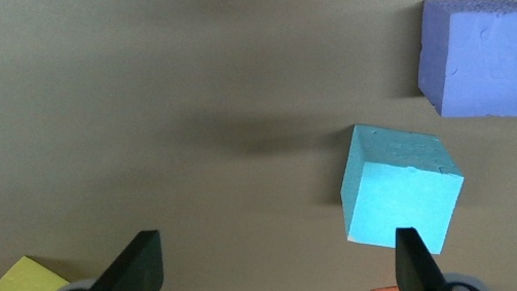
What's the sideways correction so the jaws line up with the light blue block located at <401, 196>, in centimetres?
right 7.0
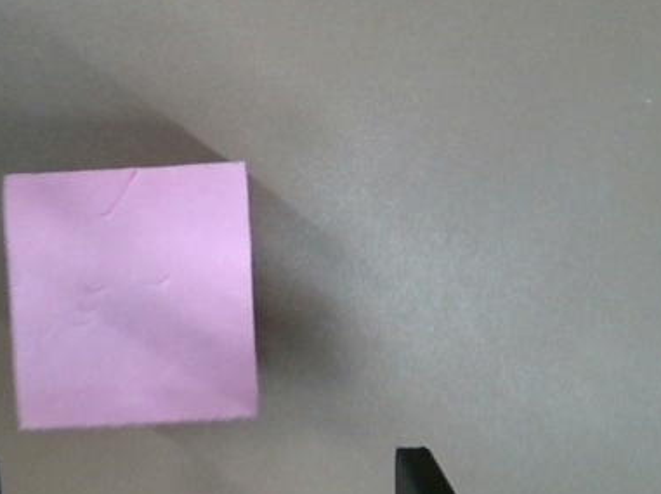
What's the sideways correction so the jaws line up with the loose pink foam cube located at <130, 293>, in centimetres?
left 1.7
